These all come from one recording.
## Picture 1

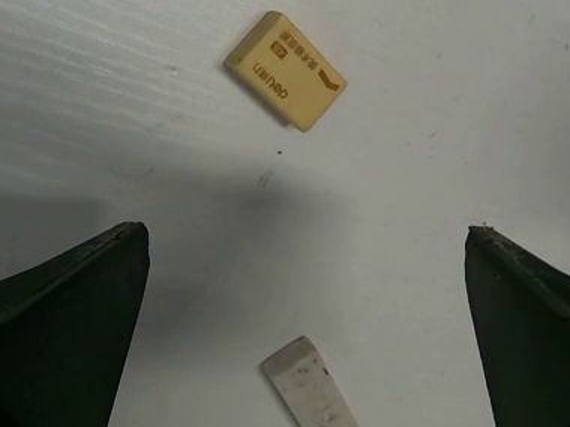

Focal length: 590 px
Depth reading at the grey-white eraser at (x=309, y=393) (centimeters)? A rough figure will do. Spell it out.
Twenty-four centimetres.
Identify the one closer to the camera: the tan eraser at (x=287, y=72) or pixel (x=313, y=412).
The tan eraser at (x=287, y=72).
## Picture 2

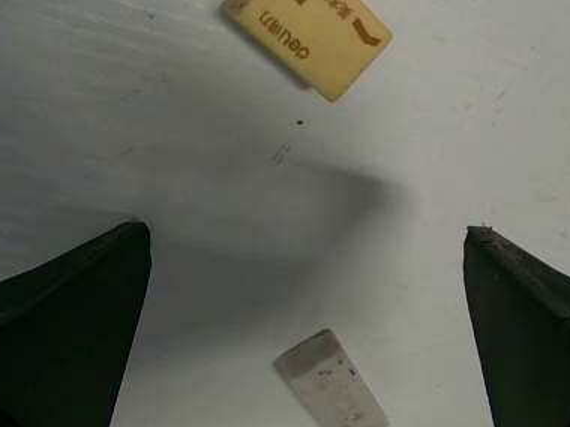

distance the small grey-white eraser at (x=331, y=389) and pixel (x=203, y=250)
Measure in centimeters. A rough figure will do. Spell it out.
Seven centimetres.
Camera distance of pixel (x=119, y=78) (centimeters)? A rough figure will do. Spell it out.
Thirteen centimetres.
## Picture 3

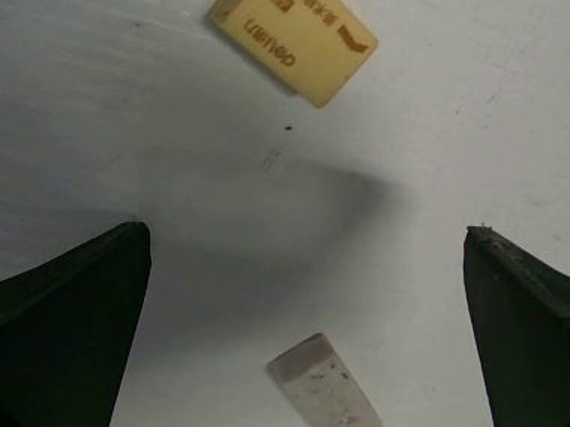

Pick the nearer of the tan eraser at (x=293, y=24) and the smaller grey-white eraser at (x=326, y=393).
The tan eraser.
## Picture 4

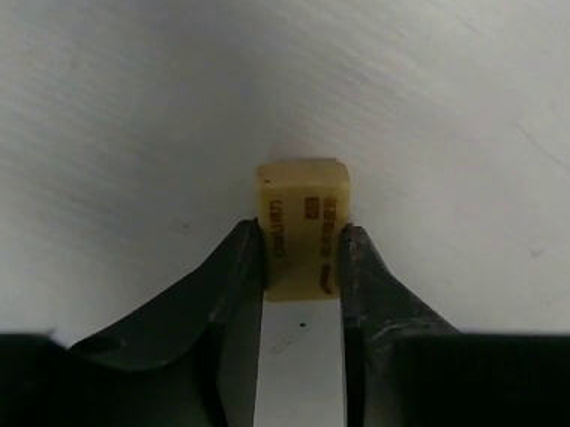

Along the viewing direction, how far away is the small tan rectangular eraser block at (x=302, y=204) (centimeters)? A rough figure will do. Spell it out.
Fourteen centimetres.
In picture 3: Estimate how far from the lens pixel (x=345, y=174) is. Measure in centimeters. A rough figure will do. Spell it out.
Seventeen centimetres.
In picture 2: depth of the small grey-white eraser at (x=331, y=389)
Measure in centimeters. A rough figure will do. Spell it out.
Twenty centimetres.
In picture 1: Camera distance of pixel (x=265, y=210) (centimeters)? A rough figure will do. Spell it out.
Twenty-one centimetres.
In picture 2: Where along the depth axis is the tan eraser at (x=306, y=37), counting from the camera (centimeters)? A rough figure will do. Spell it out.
Thirteen centimetres.
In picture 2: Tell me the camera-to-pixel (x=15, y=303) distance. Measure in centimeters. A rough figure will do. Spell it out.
Ten centimetres.
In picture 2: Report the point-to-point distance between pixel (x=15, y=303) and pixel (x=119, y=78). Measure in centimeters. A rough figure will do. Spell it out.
Six centimetres.
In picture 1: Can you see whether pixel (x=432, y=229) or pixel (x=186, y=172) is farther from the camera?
Pixel (x=432, y=229).
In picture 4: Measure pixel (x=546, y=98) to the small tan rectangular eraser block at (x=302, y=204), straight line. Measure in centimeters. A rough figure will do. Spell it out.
Seven centimetres.
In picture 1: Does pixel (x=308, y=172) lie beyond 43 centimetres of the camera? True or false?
False.
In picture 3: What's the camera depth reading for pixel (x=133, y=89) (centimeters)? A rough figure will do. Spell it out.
Fourteen centimetres.
